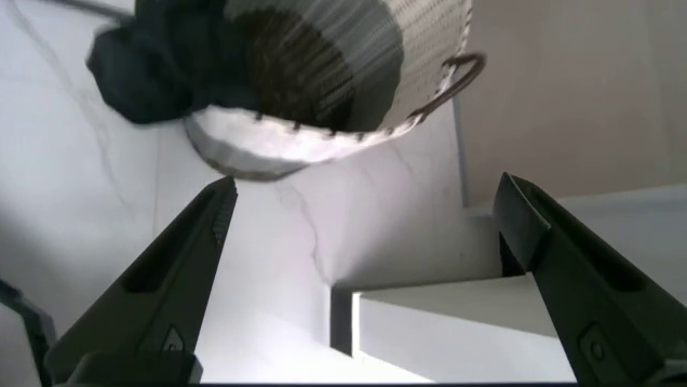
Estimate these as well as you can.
Q: How far is it from the surface at column 22, row 17 over to the surface at column 493, row 78?
A: 118.7 centimeters.
Q: Can you tell how far the surface at column 384, row 151 is from the camera?
A: 103.4 centimeters.
Q: Is it the case that the surface at column 426, row 324 is closer to the camera than the surface at column 493, row 78? Reply YES or NO.
A: YES.
